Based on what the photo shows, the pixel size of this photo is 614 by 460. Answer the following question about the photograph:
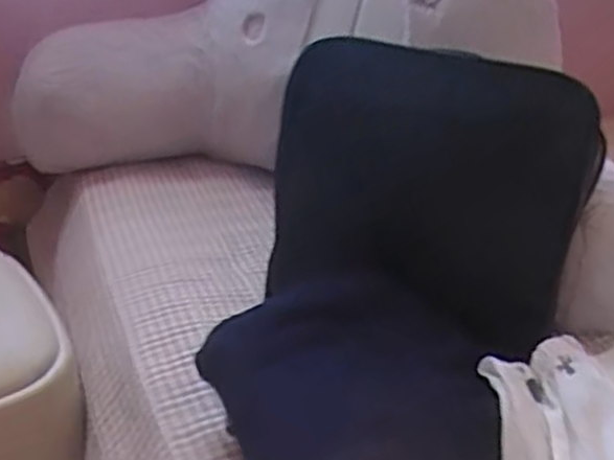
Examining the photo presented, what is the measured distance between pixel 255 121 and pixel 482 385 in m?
0.660

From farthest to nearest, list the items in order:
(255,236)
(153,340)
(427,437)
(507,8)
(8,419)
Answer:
(255,236) → (507,8) → (153,340) → (8,419) → (427,437)

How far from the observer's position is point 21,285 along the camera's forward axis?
0.920 m

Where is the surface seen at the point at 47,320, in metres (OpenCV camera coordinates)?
(-0.268, 0.093, 0.843)

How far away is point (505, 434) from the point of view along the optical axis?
0.566 m

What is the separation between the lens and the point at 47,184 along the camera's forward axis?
55.79 inches

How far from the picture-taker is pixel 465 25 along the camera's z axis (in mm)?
886

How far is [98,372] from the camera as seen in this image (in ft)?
2.649

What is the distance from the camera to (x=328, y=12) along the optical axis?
938 millimetres

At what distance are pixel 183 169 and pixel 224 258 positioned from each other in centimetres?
35.8

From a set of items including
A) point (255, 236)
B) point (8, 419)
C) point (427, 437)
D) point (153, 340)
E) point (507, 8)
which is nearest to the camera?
point (427, 437)

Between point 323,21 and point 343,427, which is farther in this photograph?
point 323,21

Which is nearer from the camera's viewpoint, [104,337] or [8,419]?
[8,419]

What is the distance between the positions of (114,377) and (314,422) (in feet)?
0.842

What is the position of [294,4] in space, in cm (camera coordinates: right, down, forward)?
(-1.5, -27.8, 100.8)

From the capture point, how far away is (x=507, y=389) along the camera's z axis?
0.587 m

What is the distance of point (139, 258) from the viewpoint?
952 millimetres

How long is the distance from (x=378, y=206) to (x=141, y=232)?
41.2 centimetres

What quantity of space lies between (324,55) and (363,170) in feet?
0.351

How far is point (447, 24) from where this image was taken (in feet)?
2.906

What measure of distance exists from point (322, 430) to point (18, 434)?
0.924 feet

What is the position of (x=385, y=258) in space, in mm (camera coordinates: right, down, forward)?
(68, 25, 713)

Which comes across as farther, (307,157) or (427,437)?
(307,157)
